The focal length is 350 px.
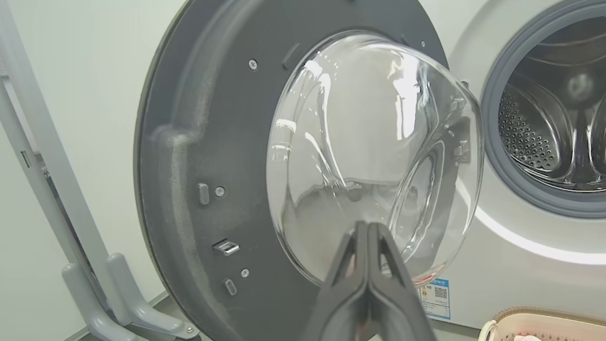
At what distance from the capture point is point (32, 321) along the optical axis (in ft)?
2.635

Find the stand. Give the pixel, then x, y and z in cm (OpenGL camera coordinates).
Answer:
[116, 320], at (-43.4, -35.3, -89.5)

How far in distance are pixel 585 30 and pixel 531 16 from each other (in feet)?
0.243

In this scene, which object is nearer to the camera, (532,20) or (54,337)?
(532,20)

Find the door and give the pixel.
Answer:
[240,154]

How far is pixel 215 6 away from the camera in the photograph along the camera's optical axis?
24.2 centimetres

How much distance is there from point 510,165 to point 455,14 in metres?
0.243

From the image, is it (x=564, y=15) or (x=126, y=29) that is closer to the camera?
(x=564, y=15)

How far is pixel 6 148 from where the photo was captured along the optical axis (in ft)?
2.444

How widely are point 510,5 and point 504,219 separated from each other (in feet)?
1.109

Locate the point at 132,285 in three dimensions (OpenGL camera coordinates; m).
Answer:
(-0.389, -0.266, -0.877)

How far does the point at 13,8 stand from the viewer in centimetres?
70.4

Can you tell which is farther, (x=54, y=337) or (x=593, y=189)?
(x=54, y=337)

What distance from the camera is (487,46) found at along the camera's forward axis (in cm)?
46.7

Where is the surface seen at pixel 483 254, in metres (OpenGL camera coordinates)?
(0.319, -0.150, -0.586)

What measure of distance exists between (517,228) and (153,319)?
2.595 feet

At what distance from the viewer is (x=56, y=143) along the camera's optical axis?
2.544 ft

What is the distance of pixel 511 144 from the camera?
1.697 ft

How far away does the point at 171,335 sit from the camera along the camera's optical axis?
82.9 centimetres
